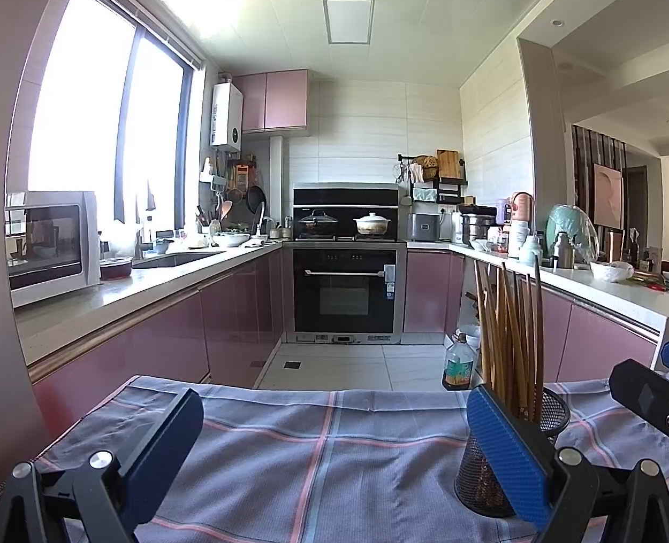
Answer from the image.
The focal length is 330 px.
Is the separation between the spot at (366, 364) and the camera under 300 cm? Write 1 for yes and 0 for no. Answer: 1
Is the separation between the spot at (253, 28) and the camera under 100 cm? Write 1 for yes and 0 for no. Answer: 0
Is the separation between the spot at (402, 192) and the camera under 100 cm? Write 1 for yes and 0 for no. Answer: 0
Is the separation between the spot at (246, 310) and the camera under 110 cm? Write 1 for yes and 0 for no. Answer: 0
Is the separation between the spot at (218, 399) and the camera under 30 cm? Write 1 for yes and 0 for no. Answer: 0
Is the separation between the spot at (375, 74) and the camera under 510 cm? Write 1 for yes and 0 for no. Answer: 1
